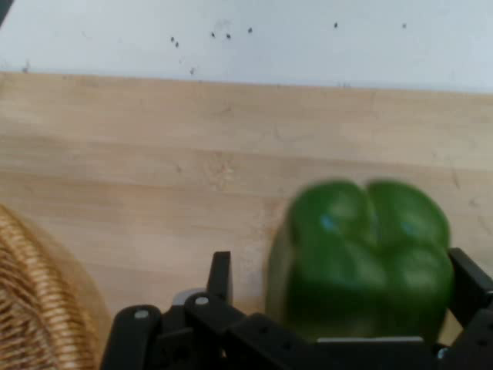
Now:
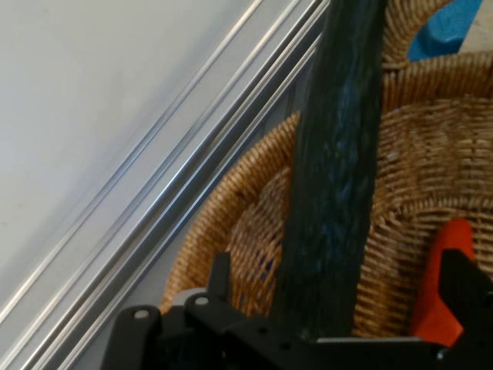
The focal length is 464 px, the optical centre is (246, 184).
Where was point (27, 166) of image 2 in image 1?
out of view
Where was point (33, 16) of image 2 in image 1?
out of view
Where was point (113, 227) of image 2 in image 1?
out of view
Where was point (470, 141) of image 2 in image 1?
out of view
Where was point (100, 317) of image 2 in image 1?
out of view
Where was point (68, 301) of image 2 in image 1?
out of view
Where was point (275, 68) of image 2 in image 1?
out of view
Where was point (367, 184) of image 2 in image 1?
out of view
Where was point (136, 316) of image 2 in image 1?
on the gripper
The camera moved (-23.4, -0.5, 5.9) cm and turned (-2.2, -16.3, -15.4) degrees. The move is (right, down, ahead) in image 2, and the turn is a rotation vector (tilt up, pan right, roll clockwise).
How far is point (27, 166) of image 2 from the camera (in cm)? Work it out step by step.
Same point in image 1: out of view, so can't triangulate
Depth ~ 33.4 cm
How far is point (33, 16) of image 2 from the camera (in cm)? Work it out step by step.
Same point in image 1: out of view, so can't triangulate
Depth ~ 29.0 cm
